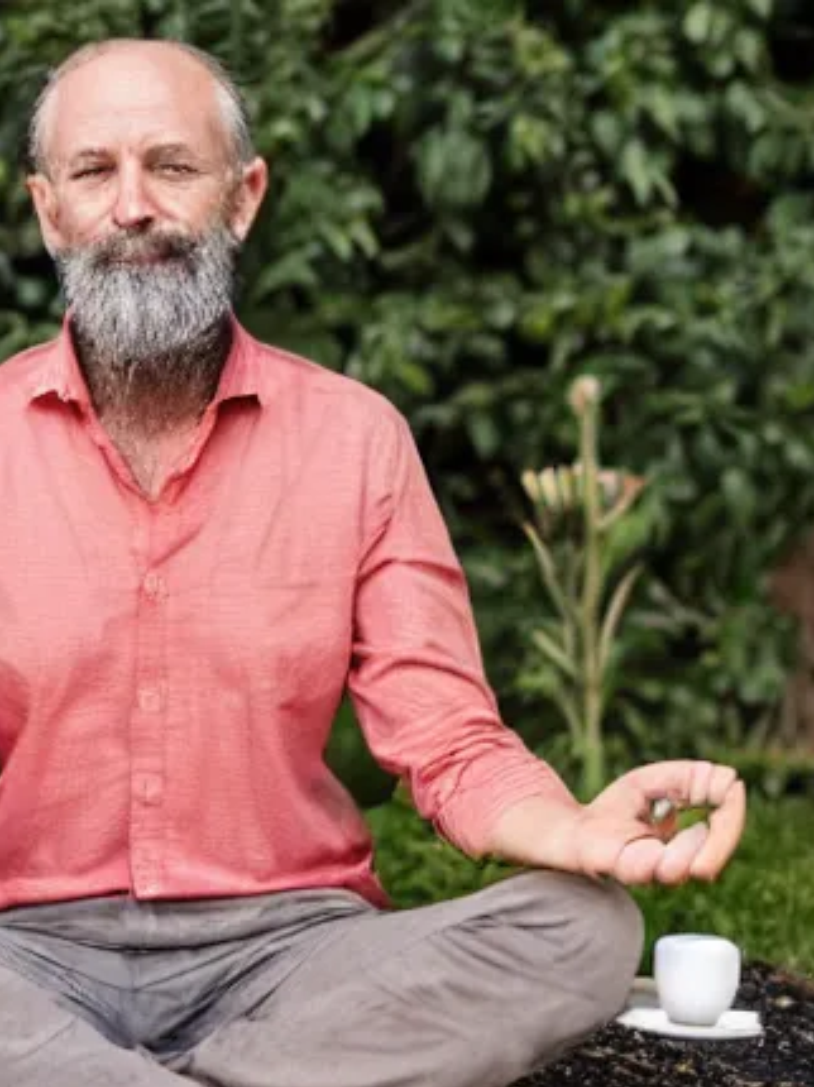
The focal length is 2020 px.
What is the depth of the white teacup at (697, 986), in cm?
254.5
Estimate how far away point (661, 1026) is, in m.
2.50
